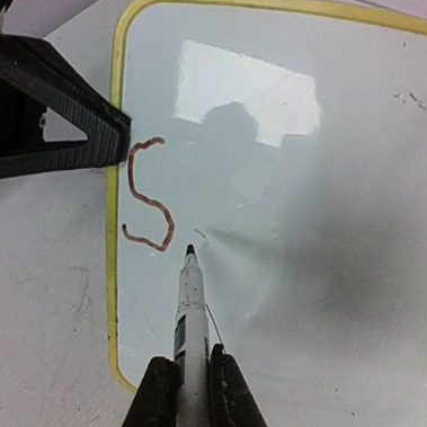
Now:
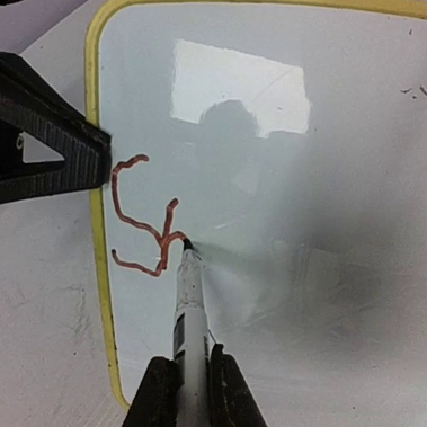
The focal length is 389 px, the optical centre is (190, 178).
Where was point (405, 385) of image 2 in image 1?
[387, 374]
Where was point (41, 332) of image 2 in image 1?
[43, 309]
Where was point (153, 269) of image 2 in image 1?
[160, 244]
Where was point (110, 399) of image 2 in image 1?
[107, 375]
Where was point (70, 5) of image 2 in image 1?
out of view
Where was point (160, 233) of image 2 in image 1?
[169, 211]
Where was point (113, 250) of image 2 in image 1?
[123, 225]
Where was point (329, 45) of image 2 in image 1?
[333, 52]
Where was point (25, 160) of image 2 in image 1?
[46, 139]
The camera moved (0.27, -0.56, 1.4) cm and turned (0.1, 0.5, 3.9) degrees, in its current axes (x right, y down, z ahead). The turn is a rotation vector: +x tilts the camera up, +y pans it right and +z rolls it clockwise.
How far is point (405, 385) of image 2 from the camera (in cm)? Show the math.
Same point in image 1: (387, 374)
Lens distortion: too large to triangulate
Depth by eye ~ 13.0 cm
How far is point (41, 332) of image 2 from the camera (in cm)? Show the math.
Same point in image 1: (43, 309)
Lens distortion: too large to triangulate
Depth by eye ~ 26.0 cm
